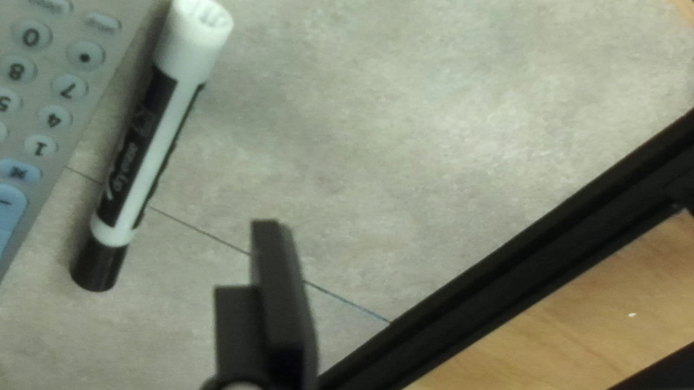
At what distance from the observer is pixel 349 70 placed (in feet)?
0.841

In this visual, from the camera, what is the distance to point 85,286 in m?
0.281

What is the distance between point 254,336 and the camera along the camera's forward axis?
0.403 ft

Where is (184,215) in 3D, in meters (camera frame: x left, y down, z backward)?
(0.060, 0.008, -0.286)

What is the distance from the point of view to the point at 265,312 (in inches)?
4.59

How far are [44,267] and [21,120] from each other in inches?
3.76

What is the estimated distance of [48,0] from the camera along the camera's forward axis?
0.614 feet

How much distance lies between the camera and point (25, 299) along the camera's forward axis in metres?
0.302

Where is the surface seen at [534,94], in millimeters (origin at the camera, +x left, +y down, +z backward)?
(-62, -33, -280)

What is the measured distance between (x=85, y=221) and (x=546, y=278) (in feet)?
0.590

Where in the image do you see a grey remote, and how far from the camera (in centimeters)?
[19,81], 20.3 centimeters

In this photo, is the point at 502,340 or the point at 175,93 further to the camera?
the point at 502,340

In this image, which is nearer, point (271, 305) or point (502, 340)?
point (271, 305)

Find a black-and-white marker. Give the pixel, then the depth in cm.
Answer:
(150, 149), 23.9 cm

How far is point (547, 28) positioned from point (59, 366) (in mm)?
241

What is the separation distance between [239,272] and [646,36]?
165 millimetres

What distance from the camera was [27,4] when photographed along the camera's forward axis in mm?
187

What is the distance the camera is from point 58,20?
0.629 ft

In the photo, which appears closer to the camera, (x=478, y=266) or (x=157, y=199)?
(x=157, y=199)
